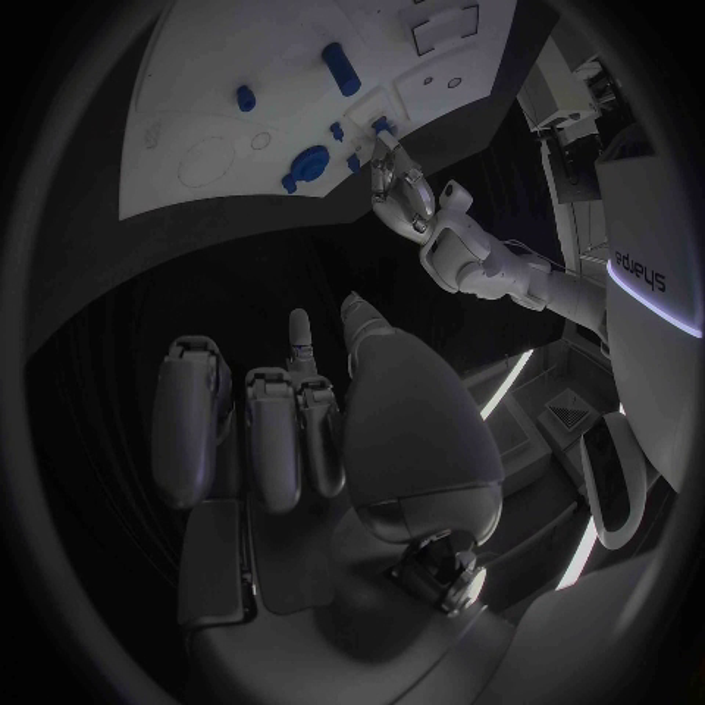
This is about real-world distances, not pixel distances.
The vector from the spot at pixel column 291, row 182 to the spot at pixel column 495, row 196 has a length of 55 in.
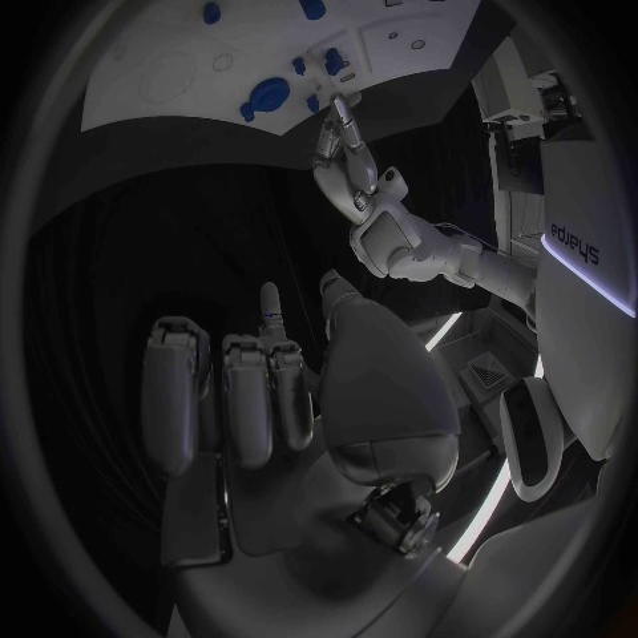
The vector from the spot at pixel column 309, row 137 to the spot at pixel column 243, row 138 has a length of 8 in.
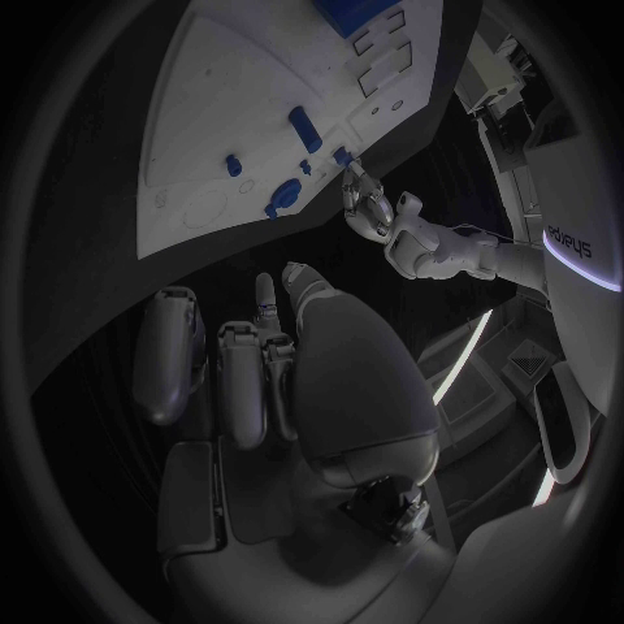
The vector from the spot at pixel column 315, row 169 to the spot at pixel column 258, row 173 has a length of 5 in.
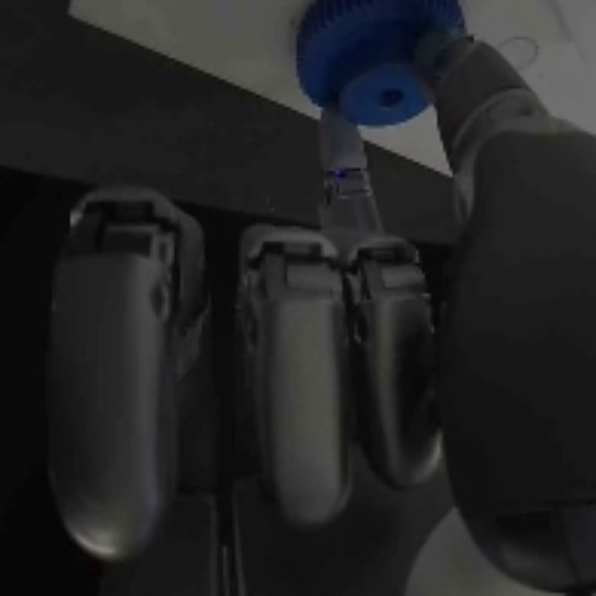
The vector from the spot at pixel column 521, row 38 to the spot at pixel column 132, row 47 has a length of 6 in.
